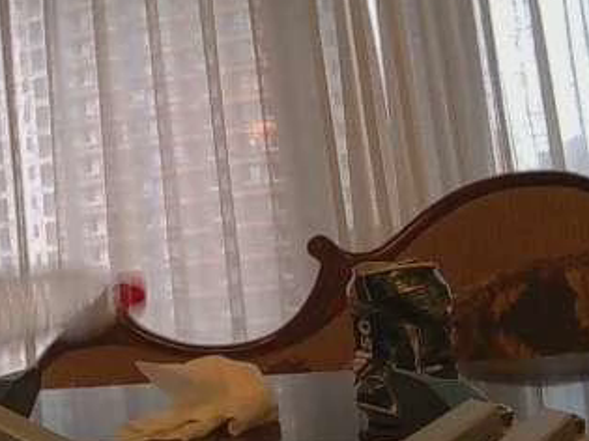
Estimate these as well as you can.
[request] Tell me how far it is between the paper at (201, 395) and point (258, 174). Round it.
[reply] 7 feet
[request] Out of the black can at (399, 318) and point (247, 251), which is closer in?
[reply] The black can at (399, 318)
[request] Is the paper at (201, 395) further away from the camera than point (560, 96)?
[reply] No
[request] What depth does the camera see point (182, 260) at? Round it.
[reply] 8 feet
